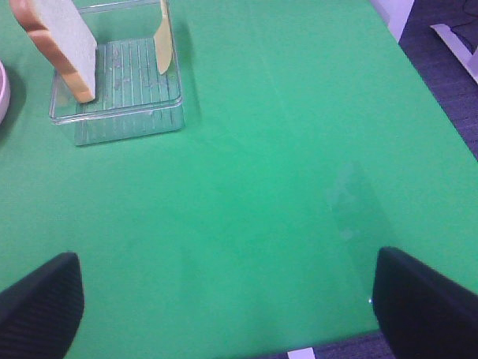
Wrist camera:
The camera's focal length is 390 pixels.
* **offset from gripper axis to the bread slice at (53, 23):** 16 centimetres to the left, then 7 centimetres up.
